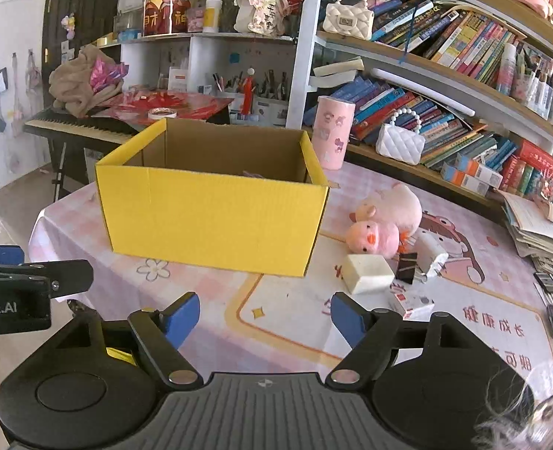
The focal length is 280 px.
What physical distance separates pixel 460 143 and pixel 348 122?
1.165 feet

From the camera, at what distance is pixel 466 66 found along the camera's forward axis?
51.2cm

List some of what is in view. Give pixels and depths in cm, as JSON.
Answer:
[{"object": "open yellow cardboard box", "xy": [214, 218], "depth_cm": 26.7}, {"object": "pink checked tablecloth", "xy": [292, 318], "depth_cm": 26.7}, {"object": "white packet", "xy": [430, 253], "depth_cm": 34.0}, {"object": "cream block", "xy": [366, 274], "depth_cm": 29.7}, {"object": "pink cylinder tin", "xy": [332, 133], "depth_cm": 57.4}, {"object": "pink plush duck", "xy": [384, 238], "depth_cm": 33.6}]

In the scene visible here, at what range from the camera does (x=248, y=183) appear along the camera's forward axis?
24.7cm

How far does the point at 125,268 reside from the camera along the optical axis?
27.9 centimetres

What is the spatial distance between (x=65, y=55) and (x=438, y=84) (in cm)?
223.8

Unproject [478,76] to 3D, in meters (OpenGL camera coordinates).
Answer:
(0.546, 0.399, -0.511)

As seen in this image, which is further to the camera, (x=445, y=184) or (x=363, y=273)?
(x=445, y=184)

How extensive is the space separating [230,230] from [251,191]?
50mm

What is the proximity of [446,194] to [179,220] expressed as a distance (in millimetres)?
679

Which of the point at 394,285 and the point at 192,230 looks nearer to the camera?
the point at 192,230

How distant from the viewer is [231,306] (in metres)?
0.267

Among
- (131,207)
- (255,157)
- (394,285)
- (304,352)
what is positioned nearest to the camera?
(304,352)

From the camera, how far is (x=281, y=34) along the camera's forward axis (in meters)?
0.652

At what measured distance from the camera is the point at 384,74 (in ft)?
1.932

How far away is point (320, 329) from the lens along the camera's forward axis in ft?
0.852

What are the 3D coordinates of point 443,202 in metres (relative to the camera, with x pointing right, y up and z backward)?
(0.419, 0.058, -0.601)

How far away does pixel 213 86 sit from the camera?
90.3cm
